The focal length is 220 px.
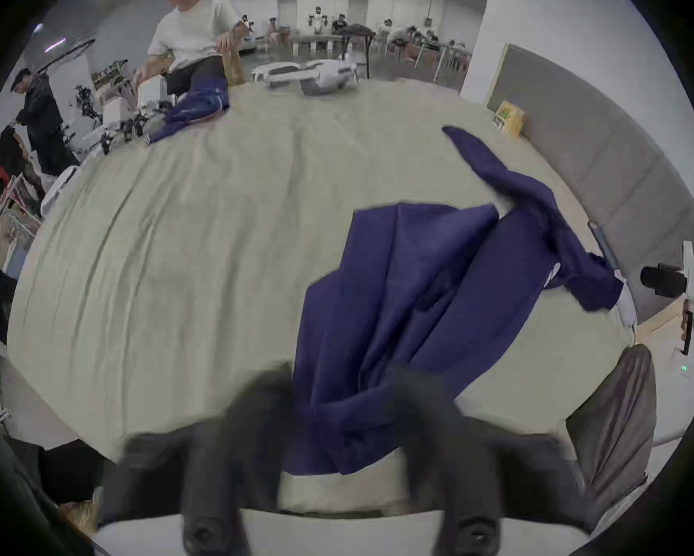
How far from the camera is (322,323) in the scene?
0.687 feet

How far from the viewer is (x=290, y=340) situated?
8.25 inches

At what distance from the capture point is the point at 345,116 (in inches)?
17.24

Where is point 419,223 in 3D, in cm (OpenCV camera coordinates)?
(8.0, -6.0, 23.3)

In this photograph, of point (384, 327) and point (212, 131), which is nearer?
point (384, 327)

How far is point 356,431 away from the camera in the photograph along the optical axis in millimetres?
159

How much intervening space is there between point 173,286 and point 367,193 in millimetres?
291

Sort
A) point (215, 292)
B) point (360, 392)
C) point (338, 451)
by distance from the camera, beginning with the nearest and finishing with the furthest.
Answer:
point (338, 451) < point (360, 392) < point (215, 292)

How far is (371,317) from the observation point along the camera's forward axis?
0.203m

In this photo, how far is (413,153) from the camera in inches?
14.93

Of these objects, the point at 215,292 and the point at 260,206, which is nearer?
the point at 215,292

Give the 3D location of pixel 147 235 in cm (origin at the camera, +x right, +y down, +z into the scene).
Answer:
(-30.5, -6.2, 24.9)

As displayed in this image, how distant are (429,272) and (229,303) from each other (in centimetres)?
20.9

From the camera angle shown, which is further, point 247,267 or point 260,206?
point 260,206

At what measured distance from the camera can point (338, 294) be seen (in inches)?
8.45

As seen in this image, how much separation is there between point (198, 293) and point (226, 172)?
8.69 inches

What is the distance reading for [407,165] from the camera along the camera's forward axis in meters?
0.356

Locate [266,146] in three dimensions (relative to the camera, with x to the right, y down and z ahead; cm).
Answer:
(-15.0, -24.7, 35.7)

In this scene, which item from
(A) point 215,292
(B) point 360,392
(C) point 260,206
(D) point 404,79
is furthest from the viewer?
(D) point 404,79

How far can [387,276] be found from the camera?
215 millimetres

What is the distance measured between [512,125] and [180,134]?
1.076m

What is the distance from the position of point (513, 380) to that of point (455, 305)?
128mm

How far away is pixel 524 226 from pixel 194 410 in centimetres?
47.4
